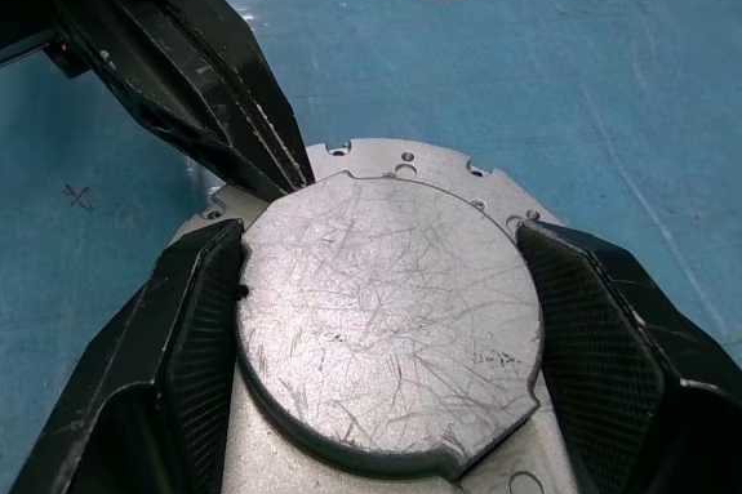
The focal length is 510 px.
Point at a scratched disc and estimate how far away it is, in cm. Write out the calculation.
Location: (390, 316)
Endpoints: (237, 316), (541, 336)
Apparent size = sqrt((541 - 237)**2 + (336 - 316)**2) = 305 px
Real size ~ 4.9 cm
Distance from the camera = focal length * real size / apparent size = 510 * 4.9 / 305 = 8.2 cm
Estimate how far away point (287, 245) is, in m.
0.094
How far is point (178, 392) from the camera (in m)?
0.062
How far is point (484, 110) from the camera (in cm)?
19.4
